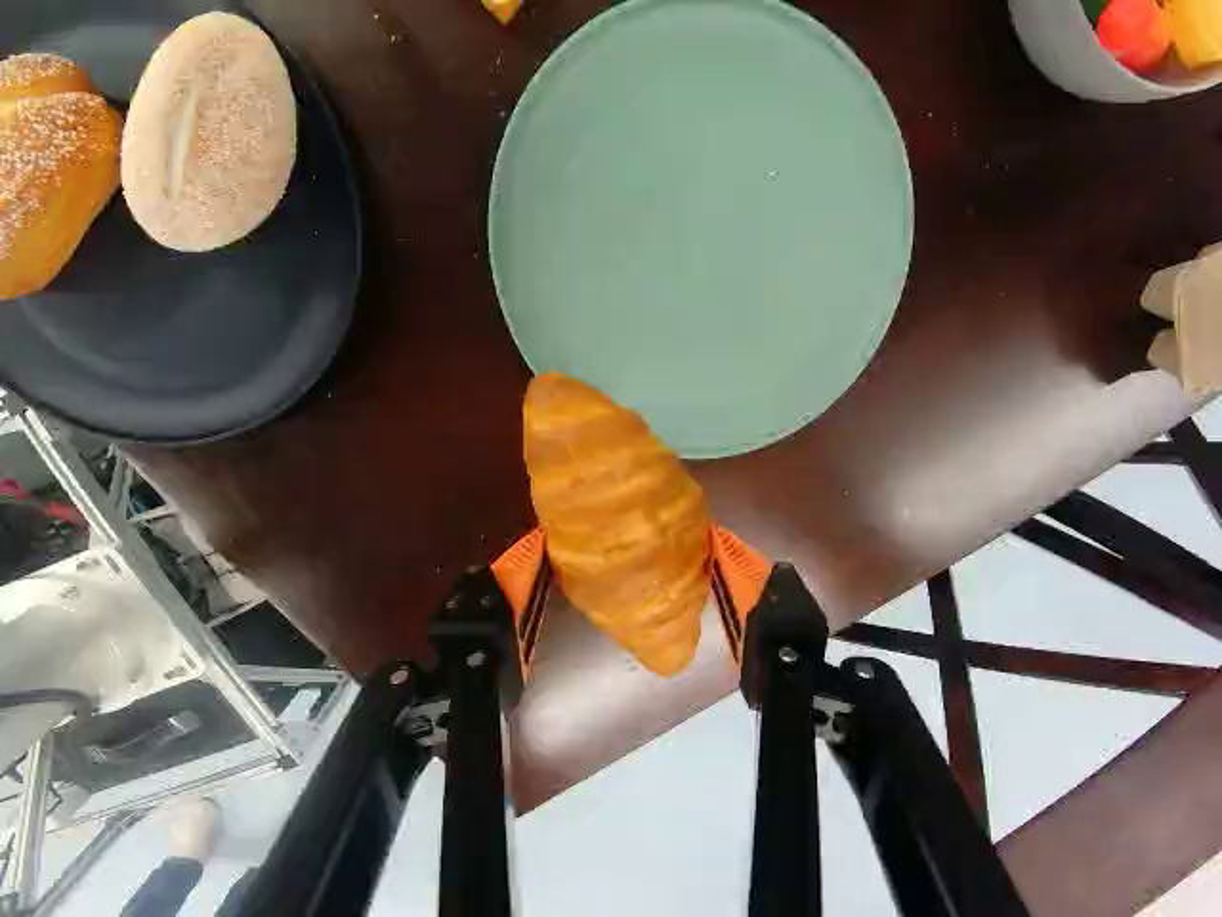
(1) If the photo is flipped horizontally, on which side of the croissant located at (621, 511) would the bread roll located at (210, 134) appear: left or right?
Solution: Right
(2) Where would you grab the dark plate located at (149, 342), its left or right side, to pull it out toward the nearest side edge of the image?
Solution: Left
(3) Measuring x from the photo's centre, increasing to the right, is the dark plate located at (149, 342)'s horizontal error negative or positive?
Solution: Negative
